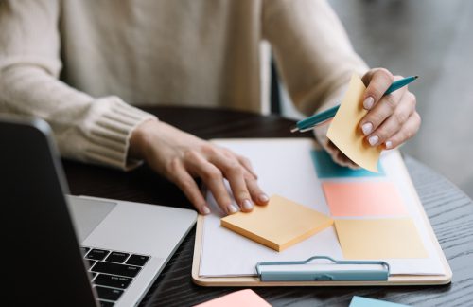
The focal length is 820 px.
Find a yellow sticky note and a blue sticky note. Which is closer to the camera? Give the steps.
Yellow sticky note: pixel (277, 223), depth: about 77.3 cm
Blue sticky note: pixel (338, 170), depth: about 89.1 cm
Depths: 77.3 < 89.1
Answer: yellow sticky note
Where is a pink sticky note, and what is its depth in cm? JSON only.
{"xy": [363, 199], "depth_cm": 82.3}
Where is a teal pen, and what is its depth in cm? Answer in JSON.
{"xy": [333, 111], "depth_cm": 80.8}
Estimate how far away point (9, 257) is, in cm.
58.3
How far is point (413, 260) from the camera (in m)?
0.723
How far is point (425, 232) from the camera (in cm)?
76.6
